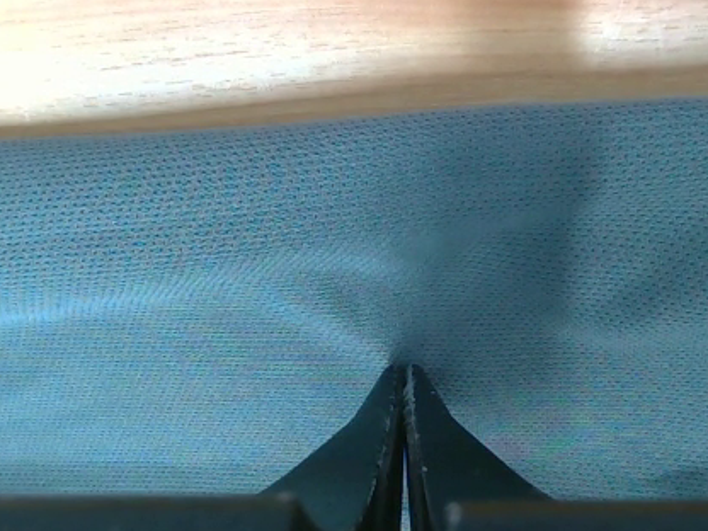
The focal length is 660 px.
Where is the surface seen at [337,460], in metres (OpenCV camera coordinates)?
(-0.002, 0.027, 0.092)

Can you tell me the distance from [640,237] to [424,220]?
0.039 metres

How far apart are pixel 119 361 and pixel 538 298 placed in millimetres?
97

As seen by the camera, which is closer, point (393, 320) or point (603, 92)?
point (603, 92)

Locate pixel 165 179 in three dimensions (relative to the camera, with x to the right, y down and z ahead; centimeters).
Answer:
(-3.6, -1.6, 13.0)

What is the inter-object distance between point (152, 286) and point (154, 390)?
1.24 inches

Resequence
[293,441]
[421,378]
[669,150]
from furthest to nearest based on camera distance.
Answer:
1. [293,441]
2. [421,378]
3. [669,150]

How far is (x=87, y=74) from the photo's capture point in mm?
129

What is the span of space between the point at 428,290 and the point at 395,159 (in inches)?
1.10

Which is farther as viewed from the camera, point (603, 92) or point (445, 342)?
point (445, 342)

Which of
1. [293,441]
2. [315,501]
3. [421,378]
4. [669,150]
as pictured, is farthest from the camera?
[293,441]

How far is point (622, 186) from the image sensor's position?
11.2 cm

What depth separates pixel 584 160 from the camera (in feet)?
0.367

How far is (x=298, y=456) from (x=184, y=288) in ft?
0.172

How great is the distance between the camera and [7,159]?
0.137 meters

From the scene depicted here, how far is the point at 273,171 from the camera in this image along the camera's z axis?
0.124 meters

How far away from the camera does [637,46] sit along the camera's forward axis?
0.108 meters

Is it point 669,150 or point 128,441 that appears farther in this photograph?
point 128,441

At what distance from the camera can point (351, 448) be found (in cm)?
9.6

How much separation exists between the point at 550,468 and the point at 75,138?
0.412 feet

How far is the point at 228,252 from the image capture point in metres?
0.134

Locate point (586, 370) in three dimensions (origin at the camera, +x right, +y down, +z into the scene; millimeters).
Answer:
(49, 22, 134)

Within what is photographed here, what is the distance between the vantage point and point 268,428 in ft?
0.524
